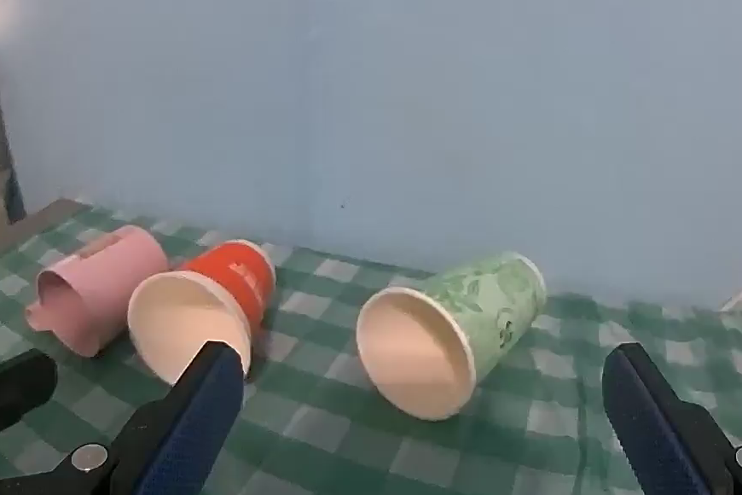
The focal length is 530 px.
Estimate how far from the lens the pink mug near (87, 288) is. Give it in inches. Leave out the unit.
12.0
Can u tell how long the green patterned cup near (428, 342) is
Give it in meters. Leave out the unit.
0.122
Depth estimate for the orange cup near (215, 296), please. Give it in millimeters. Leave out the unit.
313
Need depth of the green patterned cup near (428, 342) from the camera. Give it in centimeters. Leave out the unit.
32.2
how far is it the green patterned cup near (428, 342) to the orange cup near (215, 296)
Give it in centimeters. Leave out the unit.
13.8
